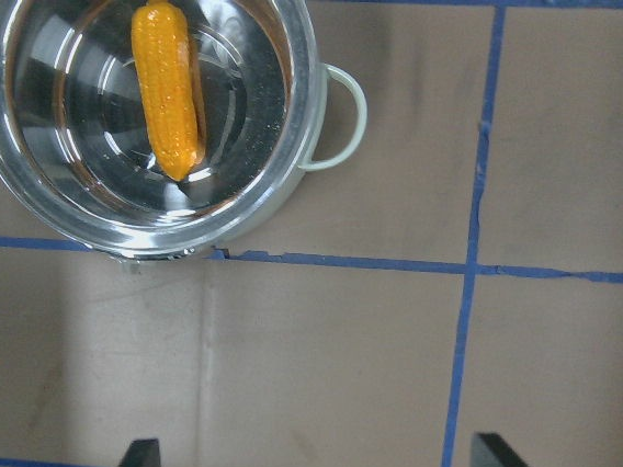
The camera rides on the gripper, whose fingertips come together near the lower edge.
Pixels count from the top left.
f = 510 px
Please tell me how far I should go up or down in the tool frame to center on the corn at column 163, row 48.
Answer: Up by 0.197 m
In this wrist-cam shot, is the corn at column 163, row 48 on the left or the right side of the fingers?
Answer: Left
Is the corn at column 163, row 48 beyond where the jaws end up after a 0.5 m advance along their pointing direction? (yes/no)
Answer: No
